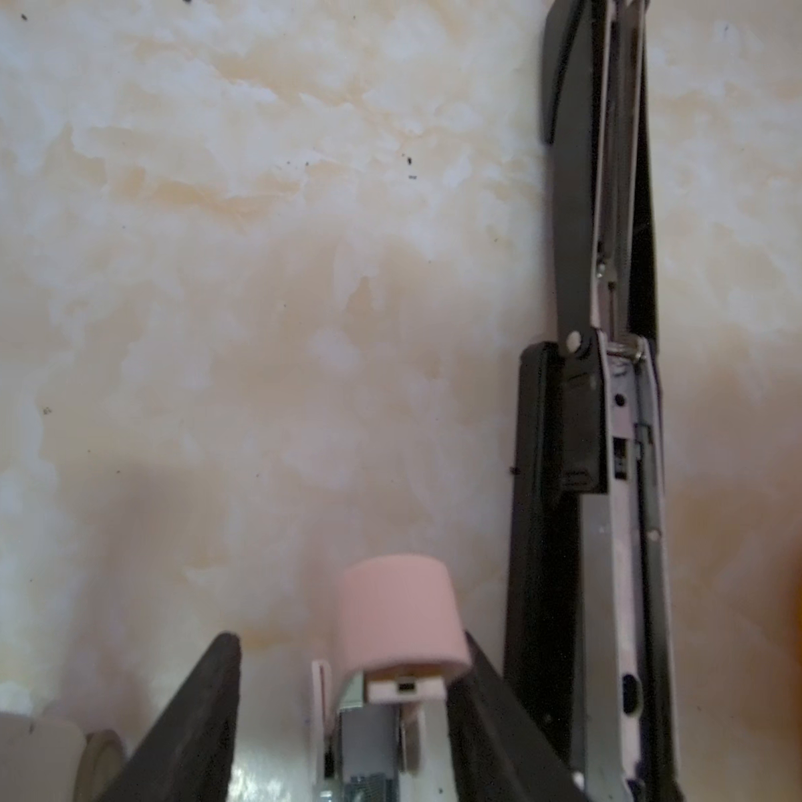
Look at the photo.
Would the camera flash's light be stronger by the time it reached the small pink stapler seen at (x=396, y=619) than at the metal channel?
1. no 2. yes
2.
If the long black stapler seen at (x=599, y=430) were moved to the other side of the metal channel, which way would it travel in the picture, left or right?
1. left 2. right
1.
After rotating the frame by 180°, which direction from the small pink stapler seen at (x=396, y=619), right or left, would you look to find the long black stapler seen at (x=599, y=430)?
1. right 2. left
2.
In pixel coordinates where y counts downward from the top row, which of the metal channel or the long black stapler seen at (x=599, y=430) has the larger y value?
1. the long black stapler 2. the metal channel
2.
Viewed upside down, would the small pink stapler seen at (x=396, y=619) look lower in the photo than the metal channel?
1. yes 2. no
1.
